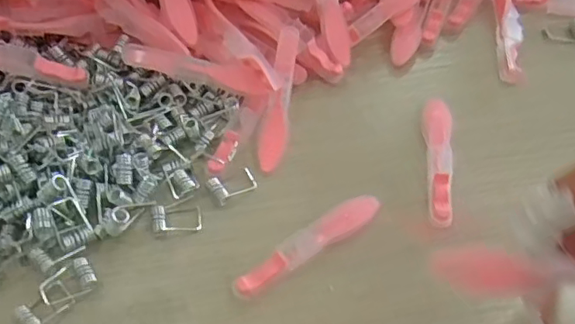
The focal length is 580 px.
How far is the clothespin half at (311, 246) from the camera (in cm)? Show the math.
Endpoints: (233, 291), (378, 199)
Actual size ~ 7.7 cm
Size in pixels = sqrt((378 - 233)**2 + (291 - 199)**2) = 172 px
Depth = focal length * actual size / size in pixels = 580 * 7.7 / 172 = 26.0 cm
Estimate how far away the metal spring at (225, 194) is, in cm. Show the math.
Endpoints: (211, 194), (251, 173)
Actual size ~ 2.2 cm
Size in pixels = sqrt((251 - 211)**2 + (194 - 173)**2) = 45 px
Depth = focal length * actual size / size in pixels = 580 * 2.2 / 45 = 28.4 cm
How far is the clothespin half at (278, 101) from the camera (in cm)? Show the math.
Endpoints: (296, 28), (265, 172)
Actual size ~ 7.6 cm
Size in pixels = sqrt((296 - 265)**2 + (172 - 28)**2) = 147 px
Depth = focal length * actual size / size in pixels = 580 * 7.6 / 147 = 30.0 cm
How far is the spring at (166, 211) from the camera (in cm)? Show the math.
Endpoints: (151, 218), (202, 216)
Actual size ~ 2.4 cm
Size in pixels = sqrt((202 - 151)**2 + (218 - 216)**2) = 51 px
Depth = focal length * actual size / size in pixels = 580 * 2.4 / 51 = 27.3 cm
